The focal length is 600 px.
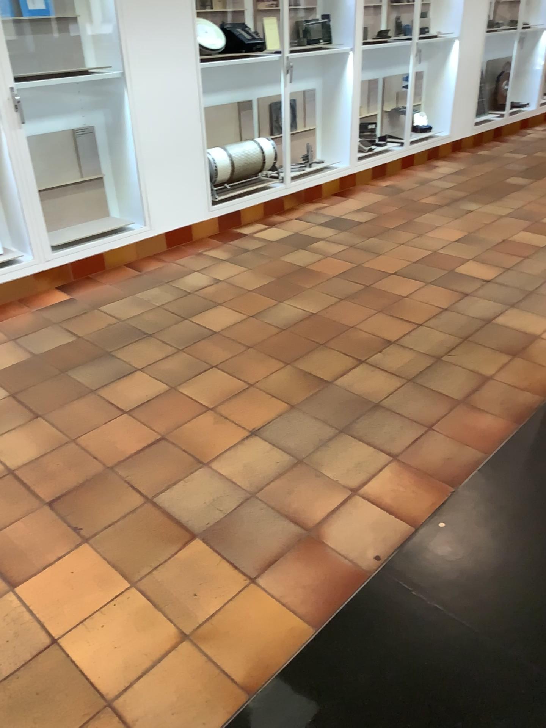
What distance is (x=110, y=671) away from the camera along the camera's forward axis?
153 cm

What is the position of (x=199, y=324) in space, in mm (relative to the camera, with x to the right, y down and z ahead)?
(-392, -172, 3260)

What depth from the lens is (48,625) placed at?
1.65 metres

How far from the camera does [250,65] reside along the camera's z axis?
4.60m

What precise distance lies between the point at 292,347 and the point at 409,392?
0.65 m

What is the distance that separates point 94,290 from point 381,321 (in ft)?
5.77

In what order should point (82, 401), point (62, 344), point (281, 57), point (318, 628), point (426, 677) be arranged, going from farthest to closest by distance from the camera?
point (281, 57)
point (62, 344)
point (82, 401)
point (318, 628)
point (426, 677)

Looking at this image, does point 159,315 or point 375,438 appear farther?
point 159,315

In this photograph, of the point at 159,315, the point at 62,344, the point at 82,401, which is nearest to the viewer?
the point at 82,401

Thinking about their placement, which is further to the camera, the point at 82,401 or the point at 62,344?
the point at 62,344

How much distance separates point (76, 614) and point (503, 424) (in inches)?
67.2

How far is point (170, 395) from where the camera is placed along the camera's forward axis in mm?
2656

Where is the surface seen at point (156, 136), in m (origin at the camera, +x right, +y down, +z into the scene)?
(-0.76, -1.45, 3.99)

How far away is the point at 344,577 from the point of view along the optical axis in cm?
178

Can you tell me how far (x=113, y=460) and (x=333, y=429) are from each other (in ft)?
2.81

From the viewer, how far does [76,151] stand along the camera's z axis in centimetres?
406

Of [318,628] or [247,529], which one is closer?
[318,628]

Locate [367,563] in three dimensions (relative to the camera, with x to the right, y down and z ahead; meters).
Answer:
(0.29, 0.62, 1.83)

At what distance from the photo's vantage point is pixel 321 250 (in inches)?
167

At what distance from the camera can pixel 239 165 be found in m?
4.73

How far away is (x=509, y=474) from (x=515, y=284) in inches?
71.0

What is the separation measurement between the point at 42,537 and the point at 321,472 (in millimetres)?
964

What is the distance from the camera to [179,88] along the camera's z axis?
4039 millimetres
